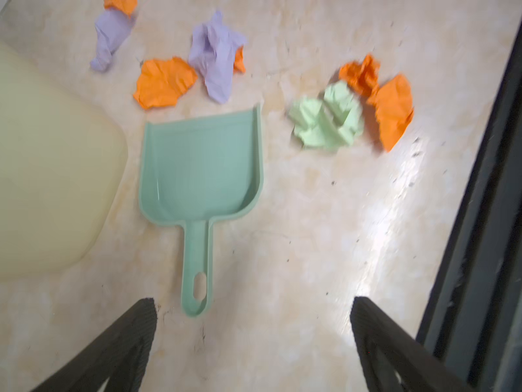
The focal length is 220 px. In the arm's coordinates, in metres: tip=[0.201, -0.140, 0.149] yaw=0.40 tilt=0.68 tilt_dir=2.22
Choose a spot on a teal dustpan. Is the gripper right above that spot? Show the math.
Teal dustpan: at (200, 185)
Spot straight below the gripper: (274, 265)
Gap right in the image: about -0.085 m
Gap up in the image: about 0.084 m
Image right, in the arm's axes = (cos(yaw), sin(yaw)) = (cos(0.40), sin(0.40)) = (0.921, 0.389)
Image up, in the arm's axes = (-sin(yaw), cos(yaw)) = (-0.389, 0.921)
Move = gap right * image right + gap up * image up = -0.085 * (0.921, 0.389) + 0.084 * (-0.389, 0.921) = (-0.111, 0.044) m
Target = tip + move = (0.201, -0.140) + (-0.111, 0.044) = (0.090, -0.096) m
Length of the move = sqrt((-0.111)^2 + 0.044^2) = 0.119 m
Lined up (within 0.02 m)? 0.119 >= 0.02, so no
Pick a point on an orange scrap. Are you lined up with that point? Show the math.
Orange scrap: at (168, 76)
Spot straight below the gripper: (274, 265)
Gap right in the image: about -0.130 m
Gap up in the image: about 0.214 m
Image right, in the arm's axes = (cos(yaw), sin(yaw)) = (cos(0.40), sin(0.40)) = (0.921, 0.389)
Image up, in the arm's axes = (-sin(yaw), cos(yaw)) = (-0.389, 0.921)
Move = gap right * image right + gap up * image up = -0.130 * (0.921, 0.389) + 0.214 * (-0.389, 0.921) = (-0.203, 0.147) m
Target = tip + move = (0.201, -0.140) + (-0.203, 0.147) = (-0.002, 0.007) m
Length of the move = sqrt((-0.203)^2 + 0.147^2) = 0.251 m
Lined up (within 0.02 m)? 0.251 >= 0.02, so no
